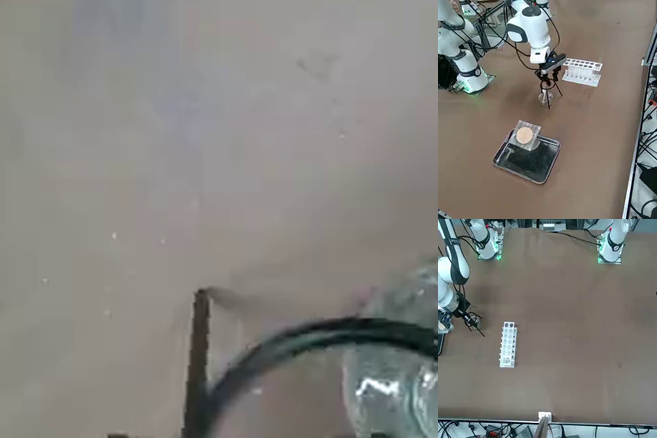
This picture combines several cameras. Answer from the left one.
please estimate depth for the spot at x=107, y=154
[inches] 11.6 in.
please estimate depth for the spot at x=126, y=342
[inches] 11.9 in.
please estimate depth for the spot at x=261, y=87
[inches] 10.9 in.
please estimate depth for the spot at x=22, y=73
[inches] 11.8 in.
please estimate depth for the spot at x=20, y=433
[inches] 12.5 in.
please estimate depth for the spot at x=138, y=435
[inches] 12.0 in.
